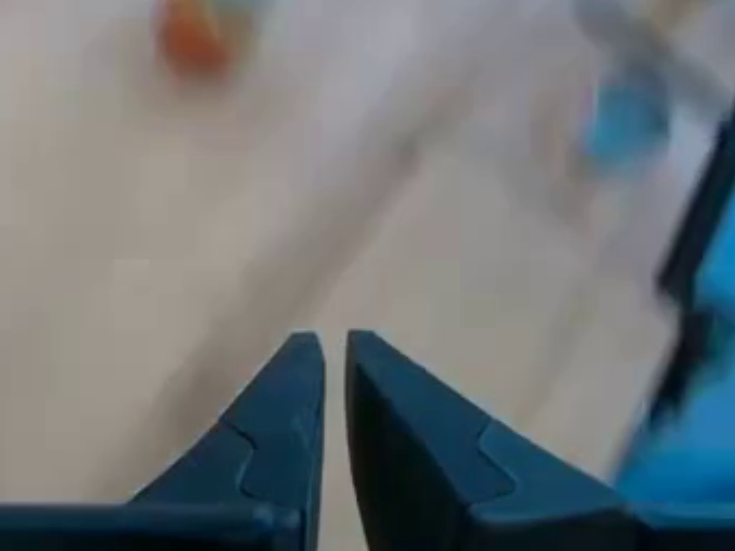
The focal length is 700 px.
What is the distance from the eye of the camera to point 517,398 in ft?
1.38

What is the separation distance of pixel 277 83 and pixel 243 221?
10.4cm

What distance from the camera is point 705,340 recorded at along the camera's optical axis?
47.5 centimetres

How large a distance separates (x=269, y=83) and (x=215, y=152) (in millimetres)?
66

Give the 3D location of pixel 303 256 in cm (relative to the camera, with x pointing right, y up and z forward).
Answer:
(-4.2, 1.3, 44.3)

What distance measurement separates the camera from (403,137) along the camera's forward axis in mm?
492

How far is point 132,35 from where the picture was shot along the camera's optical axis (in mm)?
435

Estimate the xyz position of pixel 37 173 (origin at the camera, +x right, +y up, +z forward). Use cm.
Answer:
(-19.7, 6.1, 39.2)

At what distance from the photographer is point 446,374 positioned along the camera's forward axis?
1.342 ft

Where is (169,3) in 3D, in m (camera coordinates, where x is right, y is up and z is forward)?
(-0.117, 0.162, 0.394)

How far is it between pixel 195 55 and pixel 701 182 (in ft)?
1.32

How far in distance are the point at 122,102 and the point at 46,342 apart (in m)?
0.16

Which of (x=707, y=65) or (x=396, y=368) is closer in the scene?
(x=396, y=368)

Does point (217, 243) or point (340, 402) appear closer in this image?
point (340, 402)

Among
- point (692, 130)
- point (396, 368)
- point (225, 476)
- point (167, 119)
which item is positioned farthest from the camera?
point (692, 130)

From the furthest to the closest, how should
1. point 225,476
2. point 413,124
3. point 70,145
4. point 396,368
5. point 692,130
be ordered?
point 692,130
point 413,124
point 70,145
point 396,368
point 225,476

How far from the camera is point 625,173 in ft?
1.83

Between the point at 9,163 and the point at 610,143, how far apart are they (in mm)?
411

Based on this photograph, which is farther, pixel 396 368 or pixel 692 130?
pixel 692 130

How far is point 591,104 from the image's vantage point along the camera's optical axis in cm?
56.2

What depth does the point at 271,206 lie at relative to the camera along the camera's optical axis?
44.3cm

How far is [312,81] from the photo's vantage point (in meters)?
0.48

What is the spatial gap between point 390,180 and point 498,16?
17.7 cm
